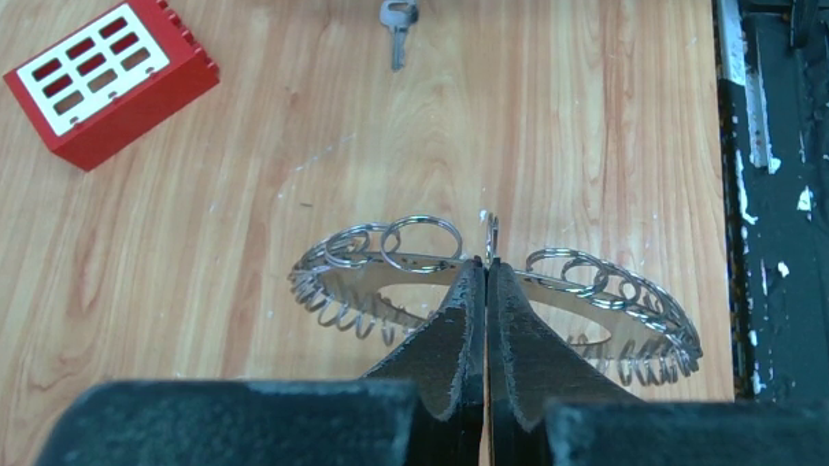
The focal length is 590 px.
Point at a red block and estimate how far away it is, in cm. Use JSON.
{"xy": [129, 69], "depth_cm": 34.0}
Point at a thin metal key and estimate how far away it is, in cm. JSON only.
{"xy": [399, 8], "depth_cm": 38.3}
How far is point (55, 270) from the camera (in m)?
0.337
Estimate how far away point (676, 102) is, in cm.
35.9
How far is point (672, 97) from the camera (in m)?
0.360
